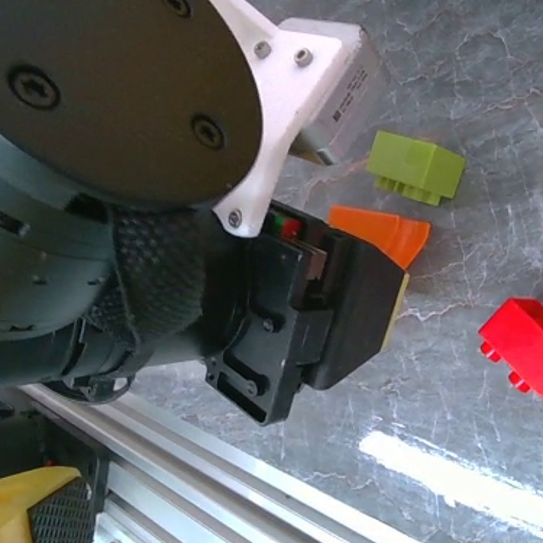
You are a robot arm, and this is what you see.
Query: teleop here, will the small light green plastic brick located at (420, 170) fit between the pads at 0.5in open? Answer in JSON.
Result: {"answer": false}
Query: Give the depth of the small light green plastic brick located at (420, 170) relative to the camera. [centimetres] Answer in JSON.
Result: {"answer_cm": 24.0}
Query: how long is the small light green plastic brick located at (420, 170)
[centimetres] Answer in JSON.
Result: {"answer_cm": 4.2}
